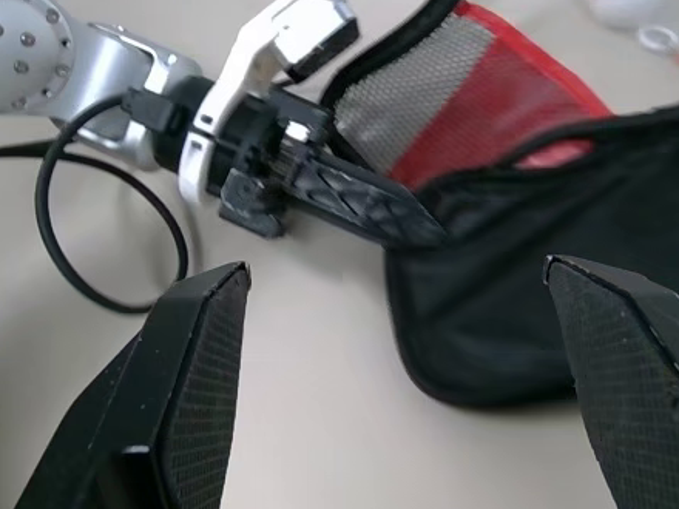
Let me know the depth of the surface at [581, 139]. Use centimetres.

That's 30.6 cm.

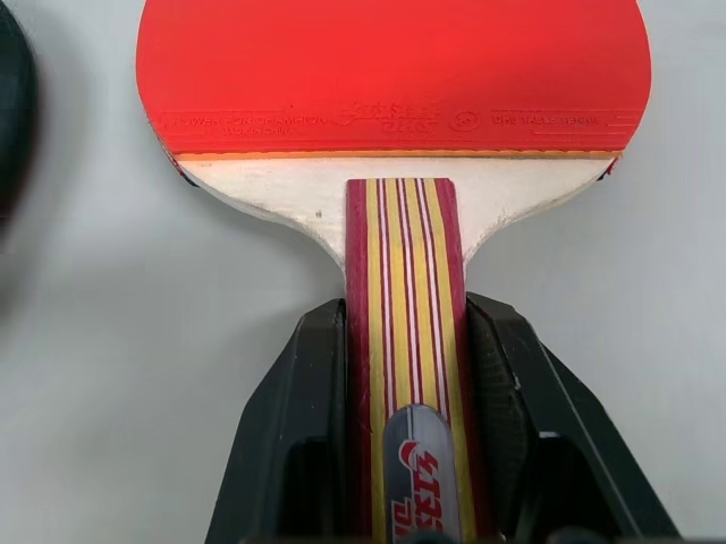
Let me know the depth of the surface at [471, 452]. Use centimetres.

That's 7.3 cm.

